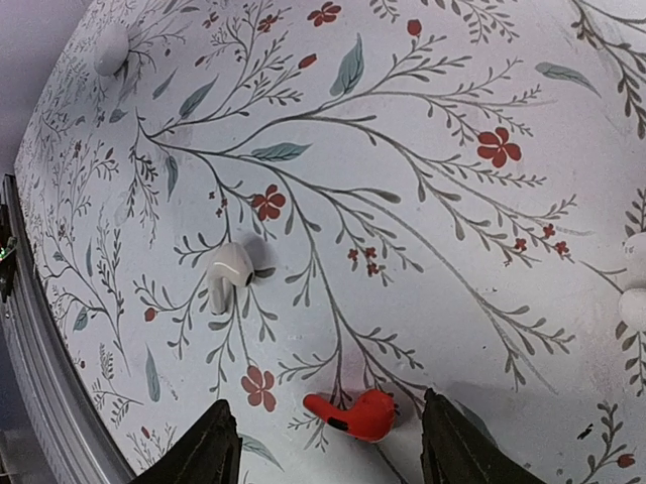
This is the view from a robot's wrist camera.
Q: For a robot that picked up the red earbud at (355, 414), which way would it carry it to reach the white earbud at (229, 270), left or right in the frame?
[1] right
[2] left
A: 2
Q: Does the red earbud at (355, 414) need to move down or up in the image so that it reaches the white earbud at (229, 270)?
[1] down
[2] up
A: 2
